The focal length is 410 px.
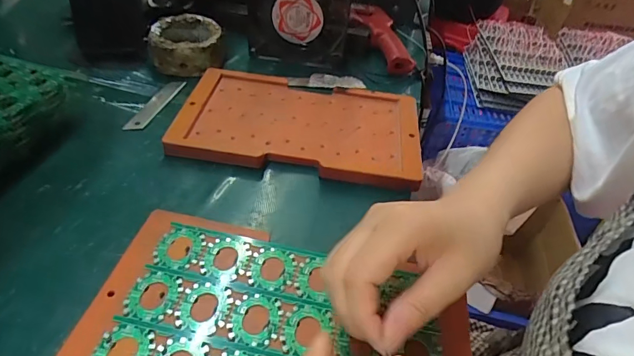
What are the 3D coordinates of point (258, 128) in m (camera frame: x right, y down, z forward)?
(-0.057, -0.049, 0.409)

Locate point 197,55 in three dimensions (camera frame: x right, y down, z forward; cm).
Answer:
(-13.4, -13.8, 46.5)

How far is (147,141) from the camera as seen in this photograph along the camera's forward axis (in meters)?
0.393

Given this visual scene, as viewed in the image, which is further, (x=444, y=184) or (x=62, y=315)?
(x=444, y=184)

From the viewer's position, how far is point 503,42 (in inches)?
44.59

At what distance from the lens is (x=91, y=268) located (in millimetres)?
294

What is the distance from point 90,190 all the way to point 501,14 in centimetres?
144.2

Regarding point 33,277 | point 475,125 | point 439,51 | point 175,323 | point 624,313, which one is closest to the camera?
point 624,313

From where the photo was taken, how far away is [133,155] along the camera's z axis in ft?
1.246

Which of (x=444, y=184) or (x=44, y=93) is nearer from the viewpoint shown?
(x=44, y=93)

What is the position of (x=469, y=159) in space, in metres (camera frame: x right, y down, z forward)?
(0.370, -0.045, 1.000)

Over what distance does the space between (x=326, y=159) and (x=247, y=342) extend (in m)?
0.184

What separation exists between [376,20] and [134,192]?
403mm

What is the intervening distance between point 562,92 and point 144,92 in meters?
0.414

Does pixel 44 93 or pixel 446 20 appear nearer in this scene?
pixel 44 93

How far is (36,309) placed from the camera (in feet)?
0.881

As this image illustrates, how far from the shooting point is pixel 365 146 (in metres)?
0.403

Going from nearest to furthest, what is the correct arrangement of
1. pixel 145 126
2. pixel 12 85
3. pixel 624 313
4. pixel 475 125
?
pixel 624 313, pixel 12 85, pixel 145 126, pixel 475 125

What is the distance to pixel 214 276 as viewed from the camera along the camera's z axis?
0.282 meters

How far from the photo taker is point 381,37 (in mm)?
555

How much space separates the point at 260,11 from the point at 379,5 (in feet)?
0.599

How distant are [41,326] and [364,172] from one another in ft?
0.864

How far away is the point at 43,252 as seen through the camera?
0.299m
